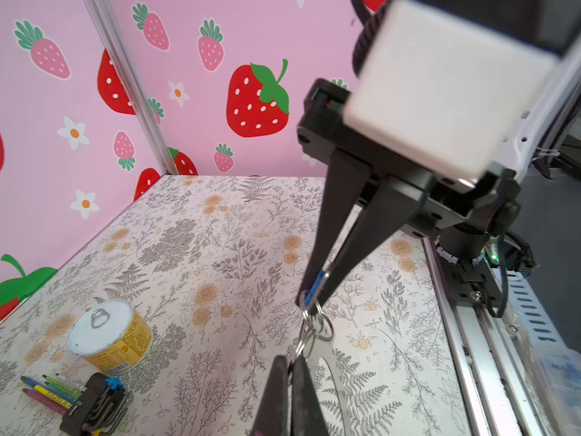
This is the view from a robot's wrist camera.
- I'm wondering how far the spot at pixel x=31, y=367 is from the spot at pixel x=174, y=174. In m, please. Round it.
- 0.53 meters
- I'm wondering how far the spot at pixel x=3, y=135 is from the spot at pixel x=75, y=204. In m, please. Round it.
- 0.16 meters
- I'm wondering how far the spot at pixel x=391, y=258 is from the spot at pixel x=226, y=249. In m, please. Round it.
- 0.31 meters
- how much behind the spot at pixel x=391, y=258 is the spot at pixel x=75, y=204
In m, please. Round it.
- 0.13 meters
